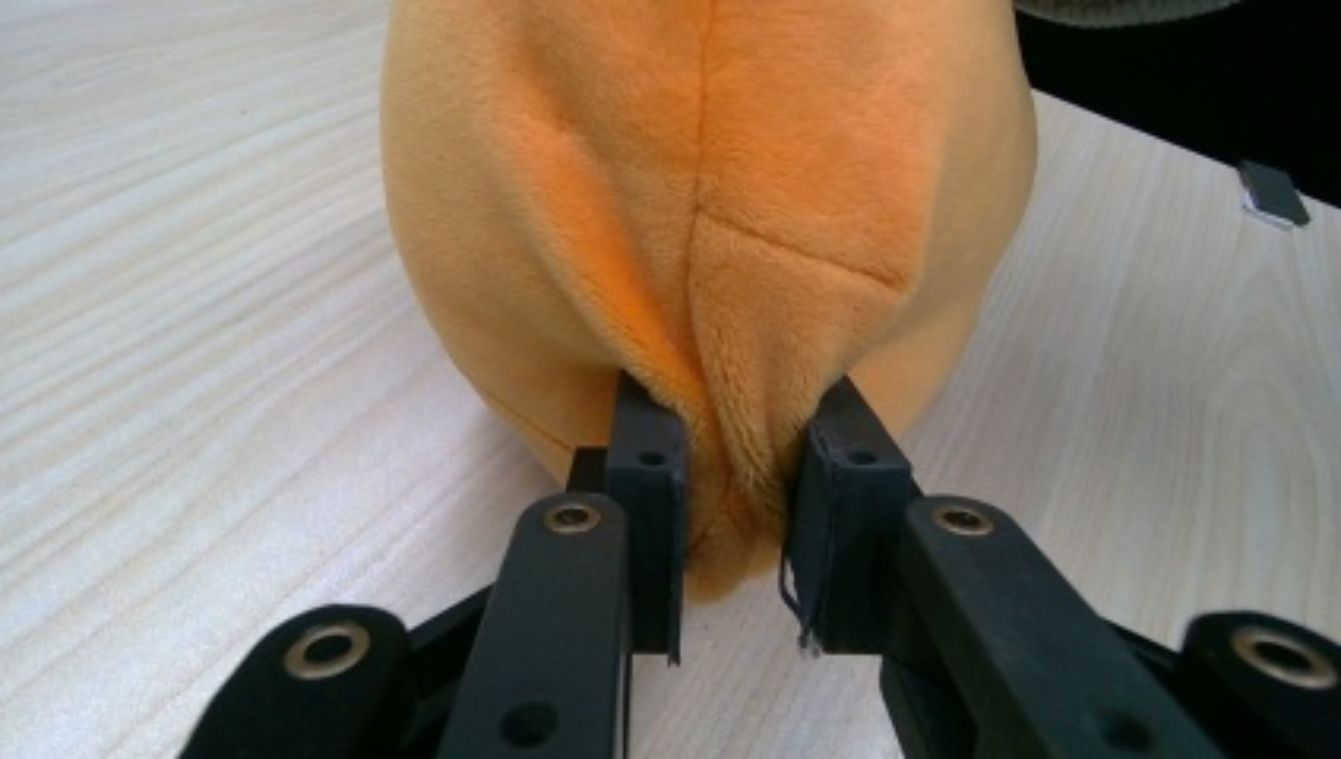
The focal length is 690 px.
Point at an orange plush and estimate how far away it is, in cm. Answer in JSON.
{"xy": [710, 181], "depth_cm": 7.3}
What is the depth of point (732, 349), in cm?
8.0
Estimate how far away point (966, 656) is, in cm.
5.5
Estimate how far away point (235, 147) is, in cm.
21.7
